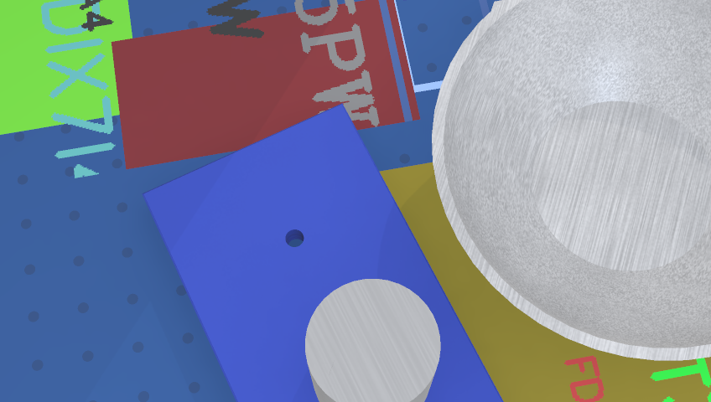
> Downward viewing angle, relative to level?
70 deg
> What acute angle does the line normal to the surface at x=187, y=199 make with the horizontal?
90 deg
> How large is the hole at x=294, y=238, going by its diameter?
0.005 m
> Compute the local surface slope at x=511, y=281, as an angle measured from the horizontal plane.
58 deg
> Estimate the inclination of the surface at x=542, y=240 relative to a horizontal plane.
36 deg
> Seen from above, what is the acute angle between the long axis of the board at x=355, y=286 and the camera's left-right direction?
64 deg
